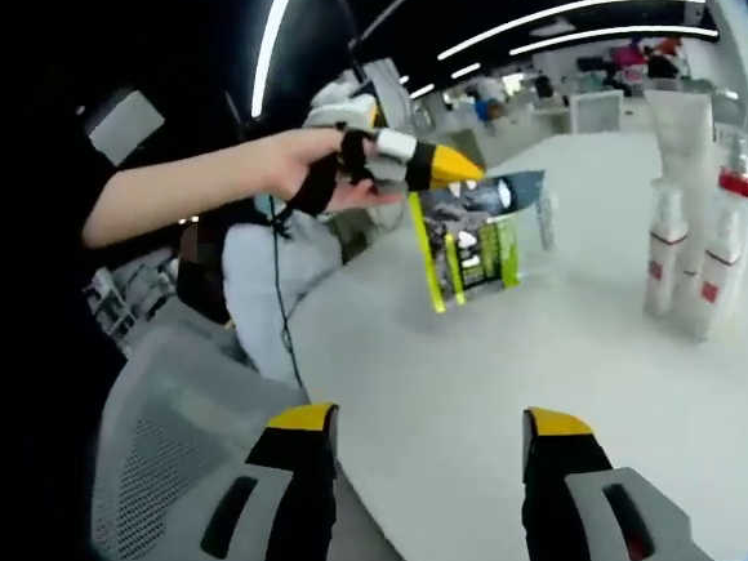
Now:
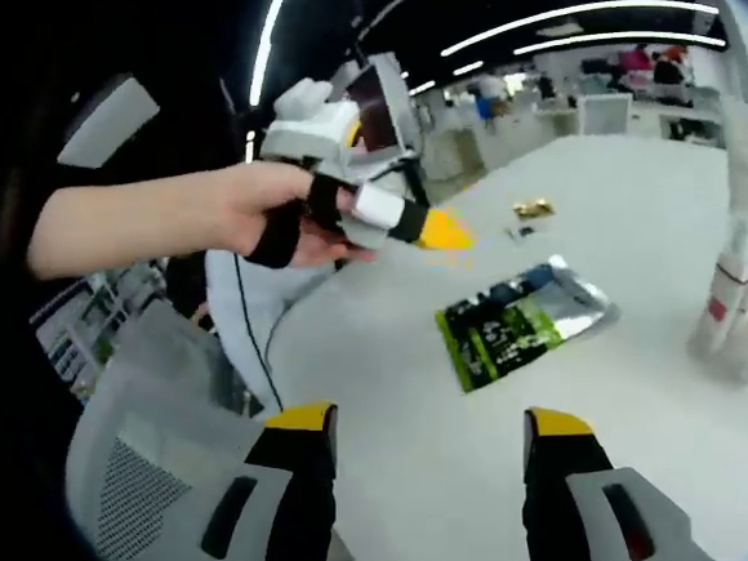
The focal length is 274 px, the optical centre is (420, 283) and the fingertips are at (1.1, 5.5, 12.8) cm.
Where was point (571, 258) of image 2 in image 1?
[558, 240]
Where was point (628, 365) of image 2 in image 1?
[588, 324]
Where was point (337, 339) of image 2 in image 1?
[346, 321]
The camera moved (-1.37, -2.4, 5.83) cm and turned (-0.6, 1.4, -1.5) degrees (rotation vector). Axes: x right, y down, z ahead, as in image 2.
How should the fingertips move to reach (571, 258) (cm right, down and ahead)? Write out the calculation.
Match in image 1: (558, 240)
Lens distortion: too large to triangulate
Depth ≈ 28.5 cm
Right of the camera ≈ 17.8 cm
Down from the camera ≈ -2.9 cm
Offset = (right, down, depth) - fingertips = (17.8, -2.9, 28.5) - (1.1, 5.5, 12.8) = (16.7, -8.4, 15.7) cm
Is that point where the fingertips would close? no
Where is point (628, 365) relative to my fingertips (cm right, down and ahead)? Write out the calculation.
Match in image 1: (588, 324)
Lens distortion: too large to triangulate
Depth ≈ 15.6 cm
Right of the camera ≈ 15.8 cm
Down from the camera ≈ 6.2 cm
Offset = (right, down, depth) - fingertips = (15.8, 6.2, 15.6) - (1.1, 5.5, 12.8) = (14.7, 0.7, 2.8) cm
Is that point where the fingertips would close? no
